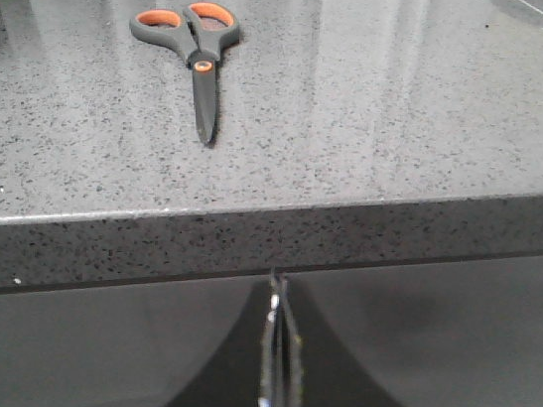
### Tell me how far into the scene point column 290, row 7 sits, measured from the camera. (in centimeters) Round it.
around 43 centimeters

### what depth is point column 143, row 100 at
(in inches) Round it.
around 11 inches

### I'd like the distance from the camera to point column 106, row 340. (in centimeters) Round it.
around 26 centimeters

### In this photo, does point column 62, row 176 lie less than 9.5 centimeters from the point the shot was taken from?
no

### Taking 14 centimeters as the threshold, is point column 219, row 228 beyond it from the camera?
yes

